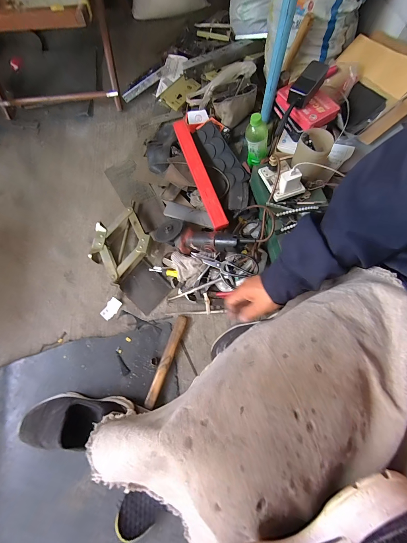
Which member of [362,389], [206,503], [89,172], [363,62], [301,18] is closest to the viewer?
[206,503]

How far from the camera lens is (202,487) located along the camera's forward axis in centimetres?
25.8

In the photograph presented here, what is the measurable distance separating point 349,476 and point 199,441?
15.3cm

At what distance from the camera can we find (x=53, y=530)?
572 millimetres

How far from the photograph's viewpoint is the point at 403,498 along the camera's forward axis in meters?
0.241

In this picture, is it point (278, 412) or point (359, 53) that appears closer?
point (278, 412)

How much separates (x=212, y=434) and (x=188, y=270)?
0.457 meters

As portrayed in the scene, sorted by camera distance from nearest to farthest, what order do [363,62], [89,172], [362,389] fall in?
1. [362,389]
2. [363,62]
3. [89,172]

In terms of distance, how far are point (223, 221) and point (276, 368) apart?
46.5 cm

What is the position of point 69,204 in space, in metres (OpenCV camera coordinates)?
(-0.446, -0.233, 0.790)

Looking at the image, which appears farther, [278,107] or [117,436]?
[278,107]

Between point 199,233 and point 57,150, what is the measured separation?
623 millimetres

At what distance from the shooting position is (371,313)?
0.325m

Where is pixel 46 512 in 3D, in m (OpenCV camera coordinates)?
(-0.321, 0.479, 0.581)

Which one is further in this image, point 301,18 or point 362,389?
point 301,18

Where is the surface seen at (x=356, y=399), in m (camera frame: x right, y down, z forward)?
(0.160, 0.128, 0.282)

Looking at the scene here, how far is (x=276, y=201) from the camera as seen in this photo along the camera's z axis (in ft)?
2.002

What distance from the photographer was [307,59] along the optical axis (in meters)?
0.622

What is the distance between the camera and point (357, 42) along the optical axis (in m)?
0.562

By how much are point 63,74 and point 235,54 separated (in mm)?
728

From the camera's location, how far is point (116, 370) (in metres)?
0.660

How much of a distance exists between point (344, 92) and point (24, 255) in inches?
41.48

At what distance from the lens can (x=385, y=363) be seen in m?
0.302
